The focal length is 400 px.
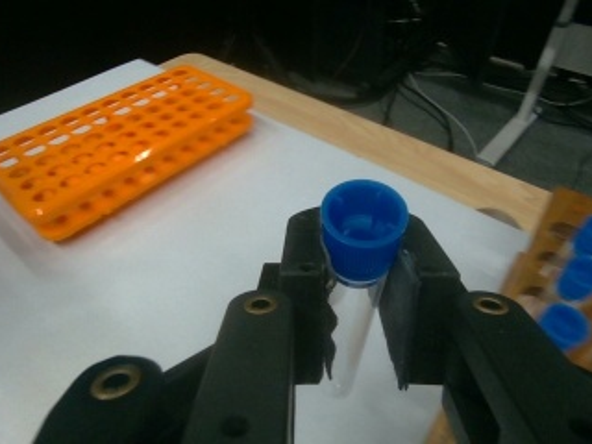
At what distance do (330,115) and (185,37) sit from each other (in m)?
1.165

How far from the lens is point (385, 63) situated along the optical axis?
66.08 inches

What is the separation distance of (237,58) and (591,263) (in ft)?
5.280

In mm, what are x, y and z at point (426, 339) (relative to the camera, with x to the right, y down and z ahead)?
(26, 23, 78)

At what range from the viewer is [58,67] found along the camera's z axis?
1080 millimetres

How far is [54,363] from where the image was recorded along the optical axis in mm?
281

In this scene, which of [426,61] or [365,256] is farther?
[426,61]

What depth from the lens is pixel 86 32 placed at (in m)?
1.127

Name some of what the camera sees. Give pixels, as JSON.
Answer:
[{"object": "clear test tube", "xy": [356, 341]}]

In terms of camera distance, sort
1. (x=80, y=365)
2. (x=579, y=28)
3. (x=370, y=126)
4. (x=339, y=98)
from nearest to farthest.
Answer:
1. (x=80, y=365)
2. (x=370, y=126)
3. (x=579, y=28)
4. (x=339, y=98)

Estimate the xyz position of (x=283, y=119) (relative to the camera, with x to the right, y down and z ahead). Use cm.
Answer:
(-1.5, -13.4, 52.5)

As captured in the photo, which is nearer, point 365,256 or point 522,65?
point 365,256

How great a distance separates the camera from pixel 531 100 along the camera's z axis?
147.2 centimetres

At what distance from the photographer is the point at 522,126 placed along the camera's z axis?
4.968 feet

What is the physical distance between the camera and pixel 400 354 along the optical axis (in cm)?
8.3

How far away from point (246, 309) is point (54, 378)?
0.883 ft

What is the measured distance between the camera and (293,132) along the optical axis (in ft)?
1.531

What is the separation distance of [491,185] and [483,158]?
109.6 centimetres
